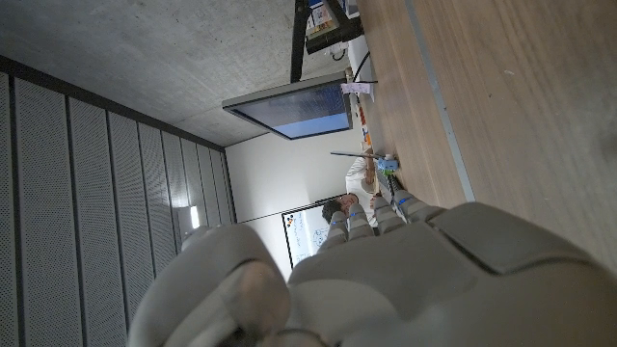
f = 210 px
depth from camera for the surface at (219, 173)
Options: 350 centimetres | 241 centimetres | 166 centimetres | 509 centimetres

241 centimetres

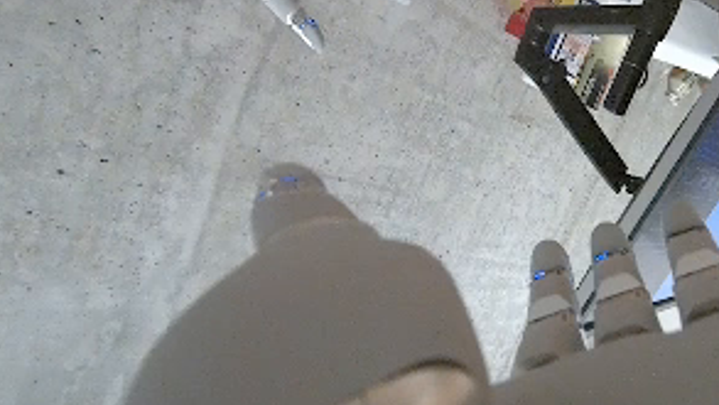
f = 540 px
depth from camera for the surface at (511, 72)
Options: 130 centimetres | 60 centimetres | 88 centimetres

130 centimetres

